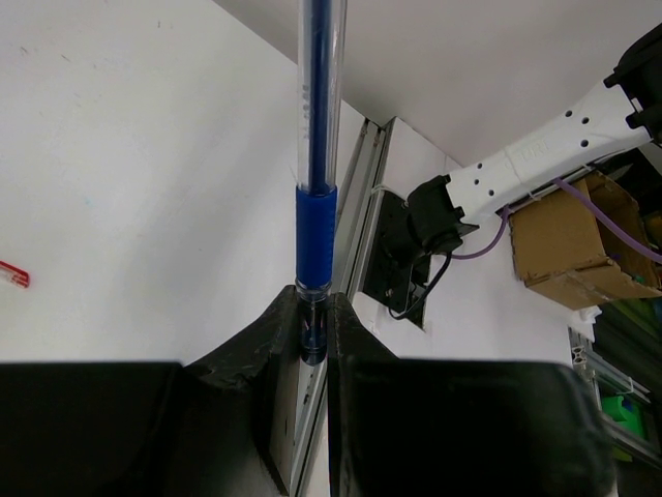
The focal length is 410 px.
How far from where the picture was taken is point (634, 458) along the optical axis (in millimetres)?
759

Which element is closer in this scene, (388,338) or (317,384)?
(317,384)

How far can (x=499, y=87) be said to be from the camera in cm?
68.4

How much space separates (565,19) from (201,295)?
628 millimetres

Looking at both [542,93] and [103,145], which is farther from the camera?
[542,93]

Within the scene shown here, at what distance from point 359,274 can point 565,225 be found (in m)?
0.436

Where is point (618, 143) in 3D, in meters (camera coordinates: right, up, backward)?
(0.262, 0.099, -0.367)

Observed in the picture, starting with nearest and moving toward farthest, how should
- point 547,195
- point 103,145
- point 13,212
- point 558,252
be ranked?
point 13,212
point 103,145
point 558,252
point 547,195

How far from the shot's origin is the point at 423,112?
756 mm

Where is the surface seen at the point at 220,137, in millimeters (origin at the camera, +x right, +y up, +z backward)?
(-145, 151, -531)

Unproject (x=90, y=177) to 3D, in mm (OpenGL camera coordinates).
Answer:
(-248, 77, -416)

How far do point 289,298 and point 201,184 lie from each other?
0.395 meters

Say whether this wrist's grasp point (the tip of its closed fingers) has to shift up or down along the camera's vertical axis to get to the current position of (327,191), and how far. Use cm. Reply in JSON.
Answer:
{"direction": "up", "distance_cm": 3.3}

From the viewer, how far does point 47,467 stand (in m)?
0.029

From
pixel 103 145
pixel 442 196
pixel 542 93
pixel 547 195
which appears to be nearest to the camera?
pixel 103 145

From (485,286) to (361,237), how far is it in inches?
10.52

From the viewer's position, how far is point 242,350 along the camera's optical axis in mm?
87

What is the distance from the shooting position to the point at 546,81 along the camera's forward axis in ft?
2.148

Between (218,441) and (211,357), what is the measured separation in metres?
0.031

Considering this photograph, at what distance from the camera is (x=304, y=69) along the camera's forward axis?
0.319 ft

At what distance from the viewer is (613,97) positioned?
1.198 ft

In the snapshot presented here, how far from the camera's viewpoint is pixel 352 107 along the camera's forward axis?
721mm

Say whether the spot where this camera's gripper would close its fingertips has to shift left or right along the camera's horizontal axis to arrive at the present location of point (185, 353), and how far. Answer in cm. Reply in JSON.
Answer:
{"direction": "left", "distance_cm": 13.7}

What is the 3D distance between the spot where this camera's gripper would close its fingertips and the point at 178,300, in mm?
306

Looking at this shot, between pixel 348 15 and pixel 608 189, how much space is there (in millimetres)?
606

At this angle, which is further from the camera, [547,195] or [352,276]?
[547,195]

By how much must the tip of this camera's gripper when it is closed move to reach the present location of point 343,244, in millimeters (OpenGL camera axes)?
(25, 27, -438)
